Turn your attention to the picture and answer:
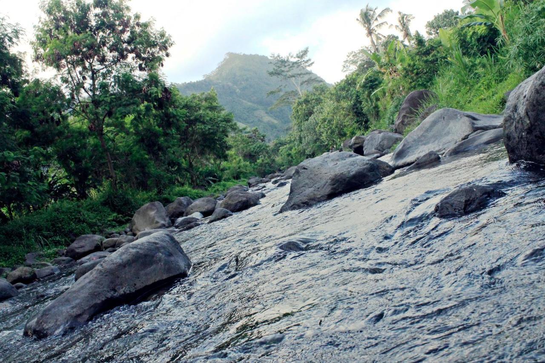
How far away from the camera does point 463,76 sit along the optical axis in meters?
13.8

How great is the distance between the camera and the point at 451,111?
29.3ft

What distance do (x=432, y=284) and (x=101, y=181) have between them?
728 inches

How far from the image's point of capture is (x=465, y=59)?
46.0 ft

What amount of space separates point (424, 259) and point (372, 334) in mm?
1068

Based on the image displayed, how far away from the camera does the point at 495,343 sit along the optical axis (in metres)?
1.67

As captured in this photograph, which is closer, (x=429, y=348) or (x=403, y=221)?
(x=429, y=348)

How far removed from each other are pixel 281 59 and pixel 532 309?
5815 centimetres

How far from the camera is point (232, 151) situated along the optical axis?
4103 cm

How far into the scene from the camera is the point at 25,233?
484 inches

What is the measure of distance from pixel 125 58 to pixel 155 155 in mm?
5613

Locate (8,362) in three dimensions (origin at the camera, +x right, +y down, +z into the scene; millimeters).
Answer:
(-2241, 1535, 3283)

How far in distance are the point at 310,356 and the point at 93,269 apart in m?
3.32

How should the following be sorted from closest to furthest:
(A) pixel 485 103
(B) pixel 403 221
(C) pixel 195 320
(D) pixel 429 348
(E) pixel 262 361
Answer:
(D) pixel 429 348 < (E) pixel 262 361 < (C) pixel 195 320 < (B) pixel 403 221 < (A) pixel 485 103

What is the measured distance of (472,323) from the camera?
6.17 feet

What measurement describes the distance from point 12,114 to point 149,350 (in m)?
15.4

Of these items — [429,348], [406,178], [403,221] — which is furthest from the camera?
[406,178]

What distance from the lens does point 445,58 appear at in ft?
55.7

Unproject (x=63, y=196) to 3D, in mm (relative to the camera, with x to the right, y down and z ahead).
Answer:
(-9335, 684, 17266)

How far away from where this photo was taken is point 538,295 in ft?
6.39

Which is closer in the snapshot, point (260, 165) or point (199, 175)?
point (199, 175)

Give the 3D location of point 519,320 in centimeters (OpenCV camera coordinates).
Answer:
(114, 64, 179)

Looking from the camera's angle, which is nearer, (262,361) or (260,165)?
(262,361)
